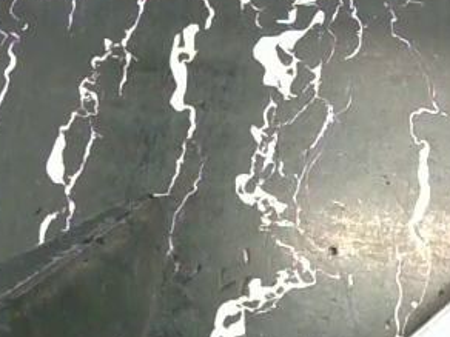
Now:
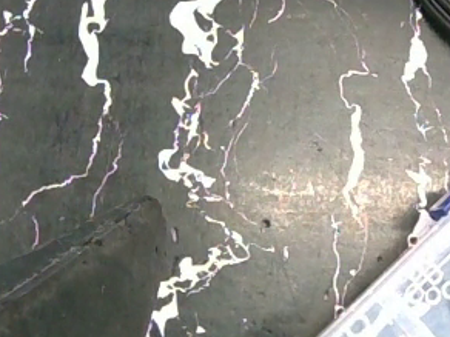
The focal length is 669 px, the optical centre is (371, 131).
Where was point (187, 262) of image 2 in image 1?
[256, 283]
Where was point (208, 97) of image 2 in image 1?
[285, 127]
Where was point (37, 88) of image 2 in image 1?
[130, 110]
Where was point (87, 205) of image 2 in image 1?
[167, 222]
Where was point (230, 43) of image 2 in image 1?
[308, 77]
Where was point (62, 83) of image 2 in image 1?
[152, 107]
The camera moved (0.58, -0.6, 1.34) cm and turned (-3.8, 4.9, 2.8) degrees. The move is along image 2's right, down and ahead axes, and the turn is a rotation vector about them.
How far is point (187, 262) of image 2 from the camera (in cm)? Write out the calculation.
In image 1: (256, 283)
Lens distortion: small
With the camera's turn undone = (256, 283) rotated by (3.8, -4.9, -2.8) degrees = (205, 246)
Parallax in x = 205 − 187 = 18 px
Pixels from centre = 205 − 371 = -166 px
Depth = (focal length × move right − pixels from centre × move ahead) / parallax = (669 × 0.58 − (-166) × 1.34) / 18 = (388.02 − (-222.44)) / 18 = 610.46 / 18 = 33.9 cm
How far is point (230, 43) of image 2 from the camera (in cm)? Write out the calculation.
In image 1: (308, 77)
Lens distortion: small
With the camera's turn undone = (308, 77) rotated by (3.8, -4.9, -2.8) degrees = (245, 36)
Parallax in x = 245 − 230 = 15 px
Pixels from centre = 245 − 371 = -126 px
Depth = (focal length × move right − pixels from centre × move ahead) / parallax = (669 × 0.58 − (-126) × 1.34) / 15 = (388.02 − (-168.84)) / 15 = 556.86 / 15 = 37.1 cm
